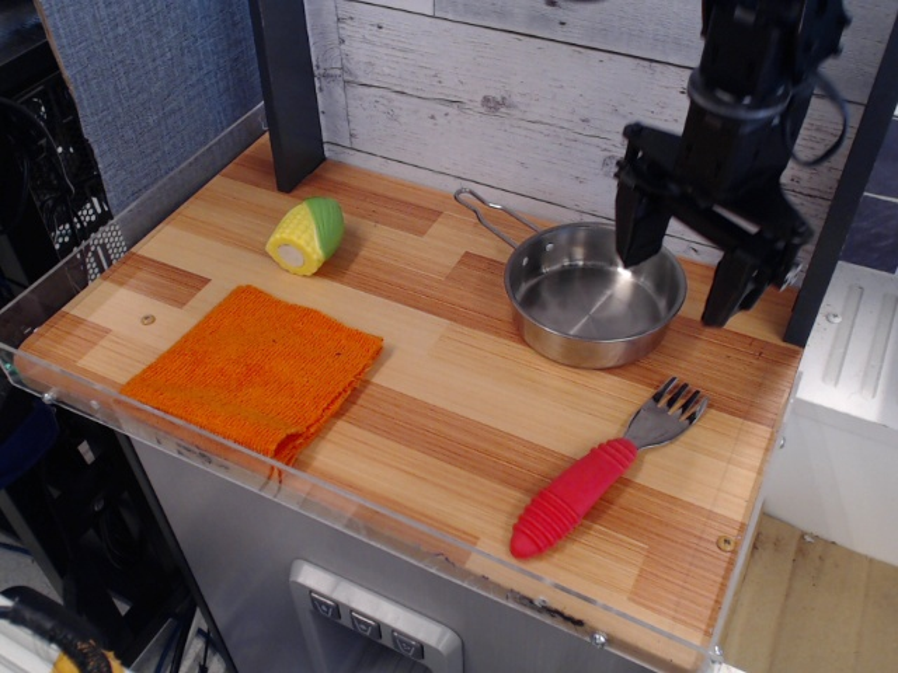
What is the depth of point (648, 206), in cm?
41.1
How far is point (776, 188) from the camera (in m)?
0.369
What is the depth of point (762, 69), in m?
0.319
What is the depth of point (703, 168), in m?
0.362
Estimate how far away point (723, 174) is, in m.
0.355
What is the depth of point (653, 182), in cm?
40.0
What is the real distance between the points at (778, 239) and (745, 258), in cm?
1.6
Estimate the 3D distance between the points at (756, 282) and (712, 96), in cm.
8.7
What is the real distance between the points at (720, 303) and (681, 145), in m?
0.074
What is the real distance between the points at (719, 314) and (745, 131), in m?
0.089
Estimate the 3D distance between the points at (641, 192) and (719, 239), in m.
0.042
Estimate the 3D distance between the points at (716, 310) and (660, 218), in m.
0.060
